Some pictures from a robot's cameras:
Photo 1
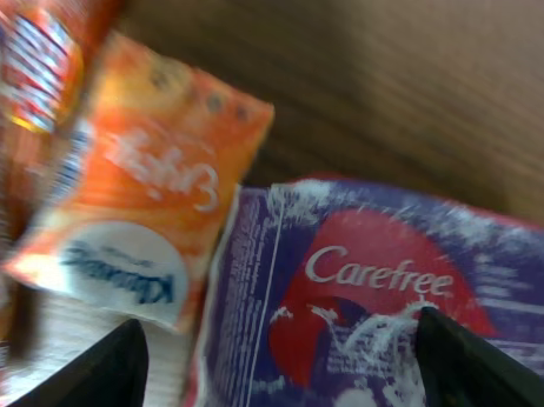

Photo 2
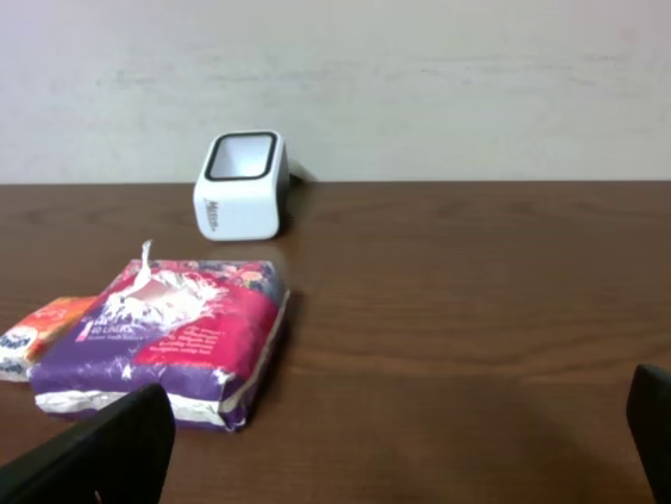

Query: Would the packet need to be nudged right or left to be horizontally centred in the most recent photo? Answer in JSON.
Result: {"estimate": "right"}
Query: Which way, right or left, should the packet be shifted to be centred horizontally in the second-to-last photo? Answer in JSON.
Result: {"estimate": "right"}
